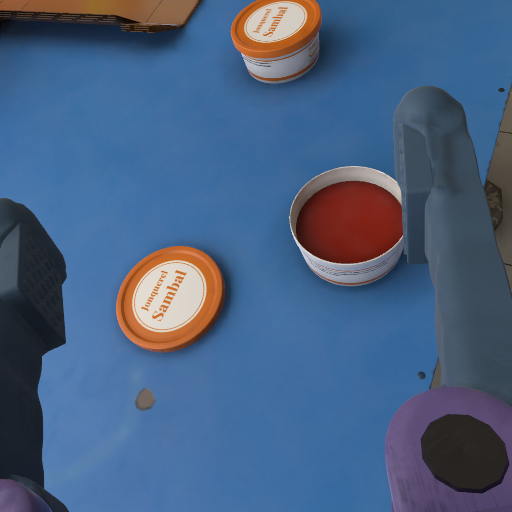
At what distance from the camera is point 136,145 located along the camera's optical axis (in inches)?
20.36

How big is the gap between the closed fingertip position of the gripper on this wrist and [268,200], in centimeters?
30.6

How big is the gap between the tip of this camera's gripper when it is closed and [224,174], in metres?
0.34

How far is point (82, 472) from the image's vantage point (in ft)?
1.15

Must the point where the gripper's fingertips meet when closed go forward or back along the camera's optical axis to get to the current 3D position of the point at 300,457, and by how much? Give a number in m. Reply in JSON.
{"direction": "forward", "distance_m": 0.186}

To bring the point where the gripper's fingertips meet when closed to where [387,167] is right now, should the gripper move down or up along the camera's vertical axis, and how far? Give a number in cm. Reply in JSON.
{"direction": "up", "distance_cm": 6.1}

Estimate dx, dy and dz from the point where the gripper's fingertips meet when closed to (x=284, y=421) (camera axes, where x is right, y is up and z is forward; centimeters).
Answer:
(3.2, -14.0, 20.1)

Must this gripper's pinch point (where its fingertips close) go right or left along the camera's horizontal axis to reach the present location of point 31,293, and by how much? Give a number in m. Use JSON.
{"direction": "left", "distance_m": 0.041}

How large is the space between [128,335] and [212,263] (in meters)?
0.09

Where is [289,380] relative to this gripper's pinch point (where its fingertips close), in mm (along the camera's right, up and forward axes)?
(37, -114, 215)

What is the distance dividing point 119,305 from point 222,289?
0.09 meters

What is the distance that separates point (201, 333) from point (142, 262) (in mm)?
94

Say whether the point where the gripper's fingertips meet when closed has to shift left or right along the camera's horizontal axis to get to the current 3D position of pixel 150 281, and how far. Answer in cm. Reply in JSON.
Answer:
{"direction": "left", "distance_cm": 8.2}

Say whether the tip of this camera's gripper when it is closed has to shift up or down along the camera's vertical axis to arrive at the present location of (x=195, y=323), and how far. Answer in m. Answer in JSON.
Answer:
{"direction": "down", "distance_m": 0.076}

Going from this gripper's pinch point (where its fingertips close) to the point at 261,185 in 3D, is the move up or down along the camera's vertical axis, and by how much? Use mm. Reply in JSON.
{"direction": "up", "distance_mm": 48}

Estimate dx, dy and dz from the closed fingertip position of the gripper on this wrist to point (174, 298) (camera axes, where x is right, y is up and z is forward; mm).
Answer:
(-58, -57, 264)

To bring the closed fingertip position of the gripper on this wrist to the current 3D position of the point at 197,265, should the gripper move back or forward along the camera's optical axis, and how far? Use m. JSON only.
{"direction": "forward", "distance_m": 0.276}

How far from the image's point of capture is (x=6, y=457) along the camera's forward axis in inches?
3.03

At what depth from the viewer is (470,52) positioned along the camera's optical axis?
47.1 cm

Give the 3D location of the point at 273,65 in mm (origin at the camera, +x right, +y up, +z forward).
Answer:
(19, 201, 490)
